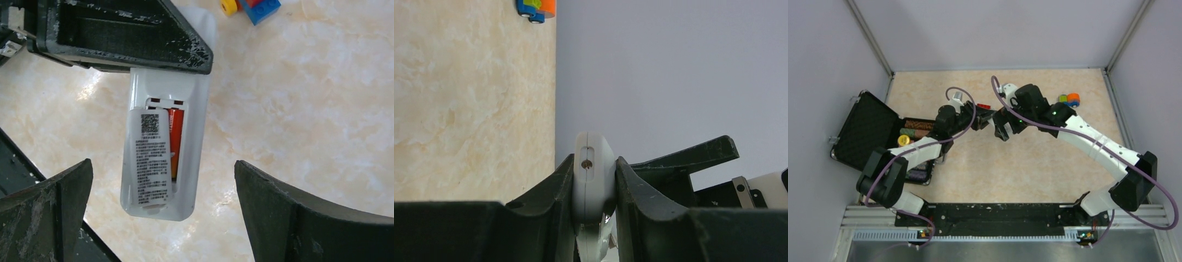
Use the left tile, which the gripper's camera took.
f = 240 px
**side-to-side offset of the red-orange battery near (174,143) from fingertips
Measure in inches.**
0.3 in to the right

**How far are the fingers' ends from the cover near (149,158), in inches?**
0.5 in

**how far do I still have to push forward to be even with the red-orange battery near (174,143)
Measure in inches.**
0.3 in

